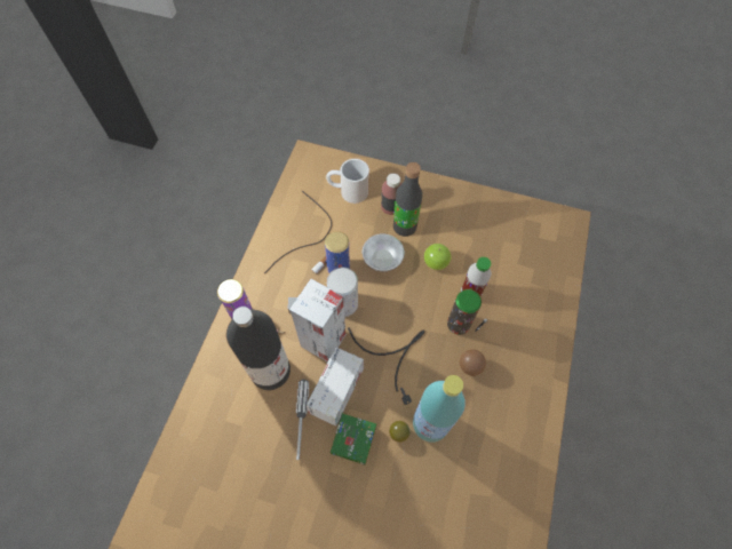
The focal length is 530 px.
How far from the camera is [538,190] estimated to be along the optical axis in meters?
2.347

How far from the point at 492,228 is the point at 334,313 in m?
0.525

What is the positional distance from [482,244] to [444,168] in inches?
45.68

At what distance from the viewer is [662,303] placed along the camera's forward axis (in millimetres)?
2107

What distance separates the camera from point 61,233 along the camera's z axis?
2220 millimetres

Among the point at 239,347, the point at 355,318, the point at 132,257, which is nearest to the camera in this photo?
the point at 239,347

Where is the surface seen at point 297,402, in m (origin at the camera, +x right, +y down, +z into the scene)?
(-0.142, 0.266, 1.114)

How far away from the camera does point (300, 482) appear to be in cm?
105.7

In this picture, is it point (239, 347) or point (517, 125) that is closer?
point (239, 347)

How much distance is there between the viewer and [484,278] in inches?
44.94

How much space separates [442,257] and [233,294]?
472 millimetres

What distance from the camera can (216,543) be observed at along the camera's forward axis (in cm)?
100.6

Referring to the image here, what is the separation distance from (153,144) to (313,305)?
1.784 meters

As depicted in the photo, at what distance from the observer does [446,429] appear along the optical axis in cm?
98.3

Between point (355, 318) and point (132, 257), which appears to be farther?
point (132, 257)

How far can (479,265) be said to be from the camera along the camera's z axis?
1.116 m

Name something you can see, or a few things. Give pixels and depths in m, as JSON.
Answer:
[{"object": "can", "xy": [337, 251], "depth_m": 1.144}, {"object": "box", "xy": [319, 319], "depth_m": 0.988}, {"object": "ball", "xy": [472, 363], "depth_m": 1.115}]

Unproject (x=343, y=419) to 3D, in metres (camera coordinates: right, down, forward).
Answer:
(-0.045, 0.293, 1.084)
